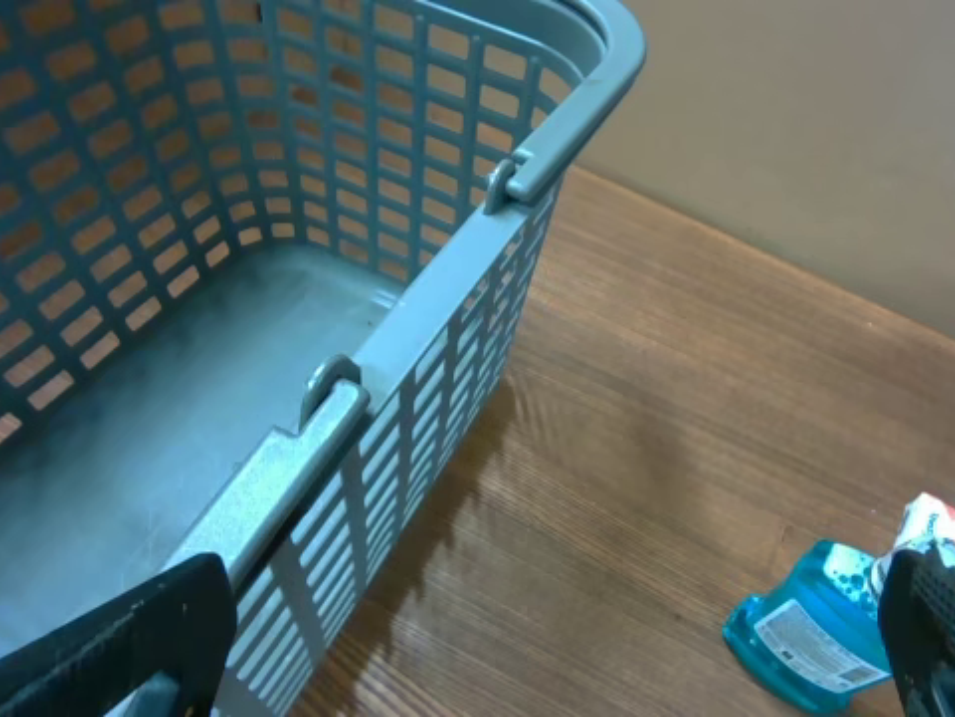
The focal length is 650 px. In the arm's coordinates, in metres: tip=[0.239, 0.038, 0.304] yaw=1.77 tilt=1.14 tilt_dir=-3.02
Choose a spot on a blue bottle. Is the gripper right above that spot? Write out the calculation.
Blue bottle: pixel (800, 630)
Going straight down, the gripper lands: below the image
Offset right in the image ≈ 0.170 m
Offset up in the image ≈ 0.070 m
Image right, in the arm's axes = (cos(yaw), sin(yaw)) = (cos(1.77), sin(1.77)) = (-0.198, 0.980)
Image up, in the arm's axes = (-sin(yaw), cos(yaw)) = (-0.980, -0.198)
Move = offset right · image right + offset up · image up = 0.170 · (-0.198, 0.980) + 0.070 · (-0.980, -0.198) = (-0.102, 0.153) m
New position = tip + move = (0.239, 0.038) + (-0.102, 0.153) = (0.137, 0.191) m
Distance to move = √((-0.102)² + 0.153²) = 0.184 m
Lined up (within 0.02 m)? 0.184 ≥ 0.02, so no
